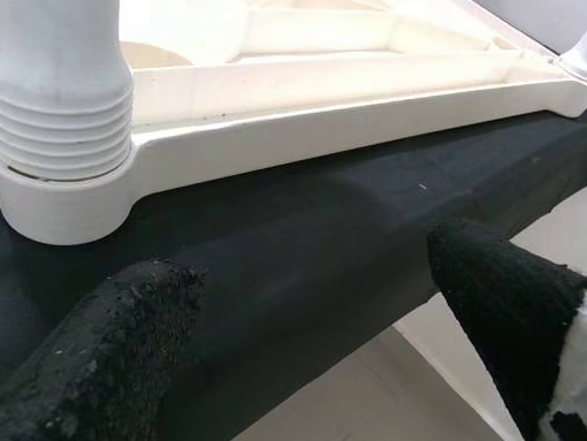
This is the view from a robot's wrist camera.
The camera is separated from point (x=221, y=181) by 9 inches.
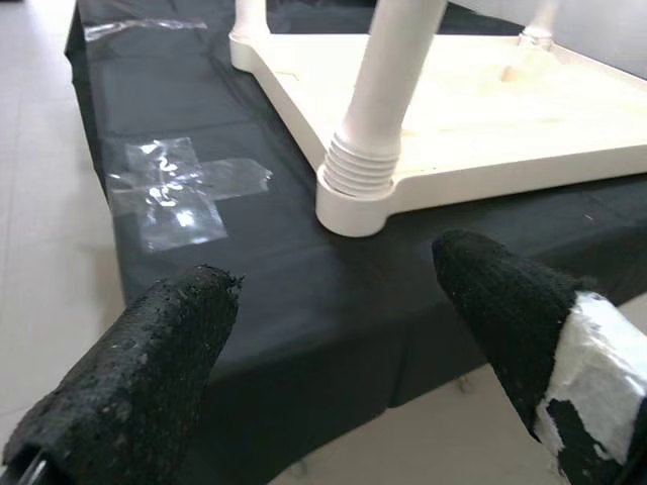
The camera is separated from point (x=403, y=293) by 10 inches.
